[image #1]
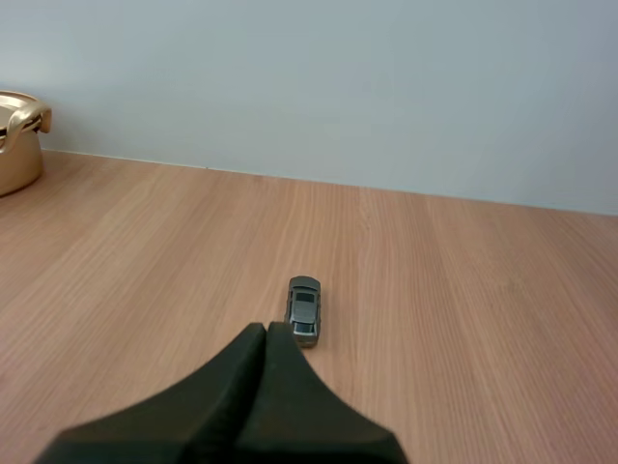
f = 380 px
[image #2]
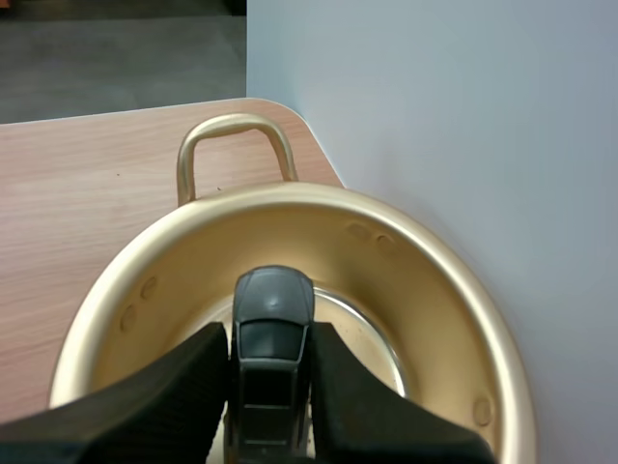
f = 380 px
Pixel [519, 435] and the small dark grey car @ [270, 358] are 9.4 cm apart.
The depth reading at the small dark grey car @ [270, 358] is 10.0 cm.
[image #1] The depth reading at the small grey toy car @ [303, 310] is 27.1 cm.
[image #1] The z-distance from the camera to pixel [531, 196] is 46.5 cm.
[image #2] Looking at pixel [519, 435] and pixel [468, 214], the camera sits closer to pixel [519, 435].
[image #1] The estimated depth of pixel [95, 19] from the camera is 40.2 cm.
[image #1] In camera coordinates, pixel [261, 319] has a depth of 28.8 cm.
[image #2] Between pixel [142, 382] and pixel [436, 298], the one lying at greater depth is pixel [436, 298].
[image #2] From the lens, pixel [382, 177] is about 22.8 cm away.
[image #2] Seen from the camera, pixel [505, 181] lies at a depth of 14.7 cm.
